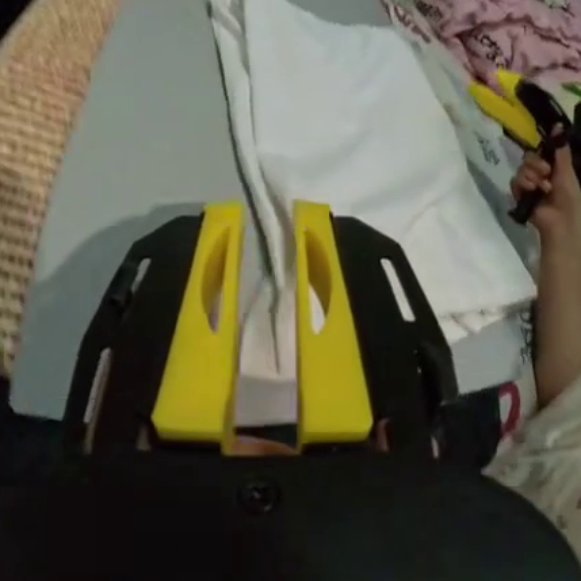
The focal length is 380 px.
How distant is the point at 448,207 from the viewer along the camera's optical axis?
1.508ft

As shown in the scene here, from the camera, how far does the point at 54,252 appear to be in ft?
0.683

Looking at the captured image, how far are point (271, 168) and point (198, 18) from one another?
221 mm

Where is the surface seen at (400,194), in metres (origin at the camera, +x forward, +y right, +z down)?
(0.410, 0.125, -0.104)

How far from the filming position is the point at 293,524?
0.052 meters

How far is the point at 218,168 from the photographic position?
29.4cm

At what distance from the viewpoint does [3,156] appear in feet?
0.667

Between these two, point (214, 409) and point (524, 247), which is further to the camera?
point (524, 247)

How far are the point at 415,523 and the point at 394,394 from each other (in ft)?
0.087

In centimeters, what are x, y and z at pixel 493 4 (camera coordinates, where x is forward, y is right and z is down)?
(89.4, 69.0, -87.1)

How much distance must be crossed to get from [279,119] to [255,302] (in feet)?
0.619

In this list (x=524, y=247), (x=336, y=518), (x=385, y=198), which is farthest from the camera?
(x=524, y=247)

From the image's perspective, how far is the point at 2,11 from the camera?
0.218 metres

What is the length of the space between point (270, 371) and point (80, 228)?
0.161 metres

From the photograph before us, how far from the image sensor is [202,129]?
297 millimetres

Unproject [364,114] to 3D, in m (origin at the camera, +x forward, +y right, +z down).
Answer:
(0.435, 0.097, -0.215)

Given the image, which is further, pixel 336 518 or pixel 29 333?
pixel 29 333

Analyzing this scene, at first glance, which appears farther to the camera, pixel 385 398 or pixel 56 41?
pixel 56 41

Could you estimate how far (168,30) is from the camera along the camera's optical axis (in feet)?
1.043

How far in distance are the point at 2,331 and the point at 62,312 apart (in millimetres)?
39

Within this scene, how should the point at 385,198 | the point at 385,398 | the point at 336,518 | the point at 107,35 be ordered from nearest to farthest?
the point at 336,518 → the point at 385,398 → the point at 107,35 → the point at 385,198

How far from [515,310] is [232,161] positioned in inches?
17.03

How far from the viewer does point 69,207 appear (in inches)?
8.67
